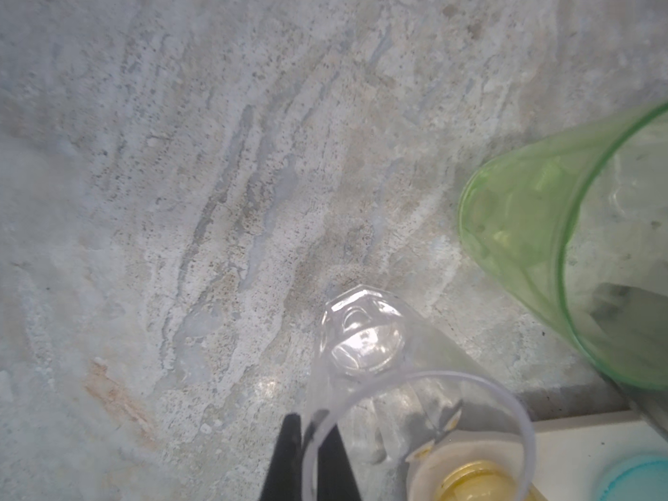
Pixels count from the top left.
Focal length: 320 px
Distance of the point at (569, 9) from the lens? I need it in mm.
142 millimeters
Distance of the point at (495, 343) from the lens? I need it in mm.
173 millimeters
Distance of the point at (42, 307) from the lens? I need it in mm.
151 millimeters
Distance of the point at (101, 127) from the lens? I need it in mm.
136 millimeters
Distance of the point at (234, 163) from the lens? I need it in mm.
144 millimeters
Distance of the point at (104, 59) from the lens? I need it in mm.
131 millimeters
